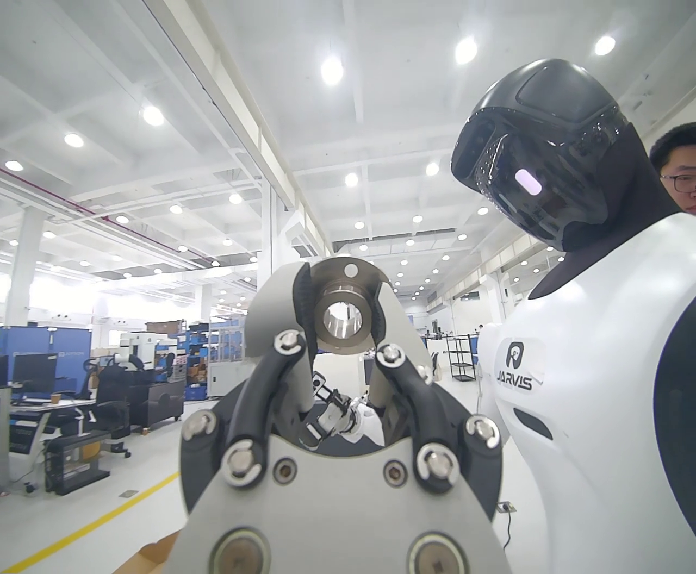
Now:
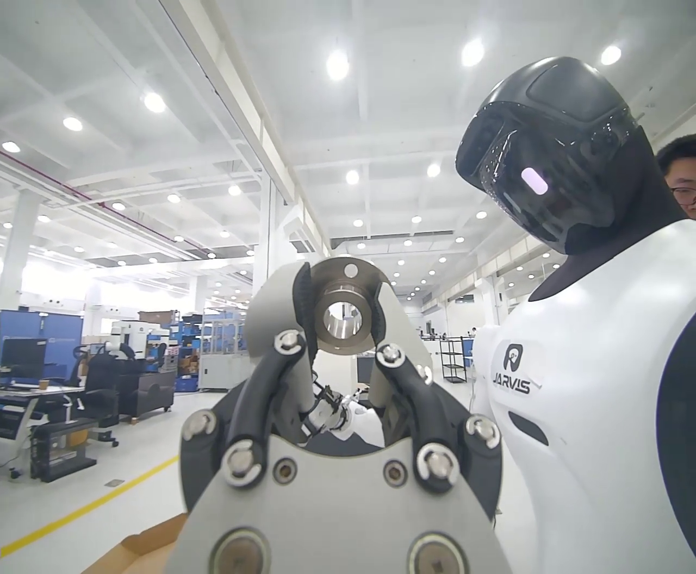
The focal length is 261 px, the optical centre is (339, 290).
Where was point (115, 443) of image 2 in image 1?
[128, 454]
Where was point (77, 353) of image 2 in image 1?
[87, 366]
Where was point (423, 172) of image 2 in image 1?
[422, 171]
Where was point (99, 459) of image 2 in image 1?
[112, 470]
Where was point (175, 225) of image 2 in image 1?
[179, 235]
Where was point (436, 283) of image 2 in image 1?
[441, 281]
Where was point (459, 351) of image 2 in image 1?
[466, 349]
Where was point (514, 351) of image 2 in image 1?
[516, 349]
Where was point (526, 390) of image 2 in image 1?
[528, 387]
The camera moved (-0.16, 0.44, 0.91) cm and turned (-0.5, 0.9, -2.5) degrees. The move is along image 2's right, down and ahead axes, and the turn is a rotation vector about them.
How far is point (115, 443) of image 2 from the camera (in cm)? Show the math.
In image 1: (128, 454)
Lens distortion: too large to triangulate
Depth by eye ≈ 279.5 cm
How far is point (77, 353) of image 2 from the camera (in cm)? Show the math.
In image 1: (87, 366)
Lens distortion: too large to triangulate
Depth by eye ≈ 358.9 cm
